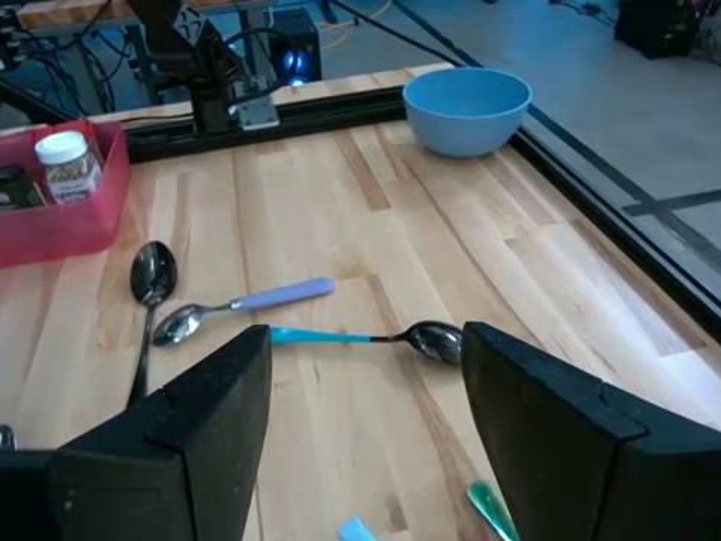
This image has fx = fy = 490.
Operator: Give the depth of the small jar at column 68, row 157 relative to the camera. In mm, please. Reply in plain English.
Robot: The range from the camera to the small jar at column 68, row 157 is 467 mm.
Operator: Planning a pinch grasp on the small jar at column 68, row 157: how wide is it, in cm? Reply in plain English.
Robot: The real width of the small jar at column 68, row 157 is roughly 5.0 cm.
